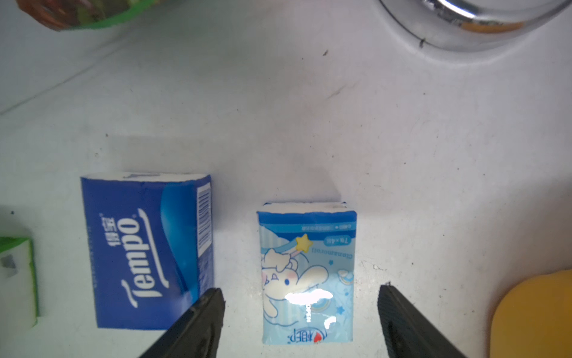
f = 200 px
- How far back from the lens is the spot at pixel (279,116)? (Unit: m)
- approximately 0.12 m
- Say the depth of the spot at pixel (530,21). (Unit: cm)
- approximately 10 cm
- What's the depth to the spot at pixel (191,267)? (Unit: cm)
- approximately 10 cm
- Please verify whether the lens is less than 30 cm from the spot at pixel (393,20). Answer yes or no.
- yes
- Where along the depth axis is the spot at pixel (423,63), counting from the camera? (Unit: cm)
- approximately 11 cm
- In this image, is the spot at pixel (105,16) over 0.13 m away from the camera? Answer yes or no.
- no
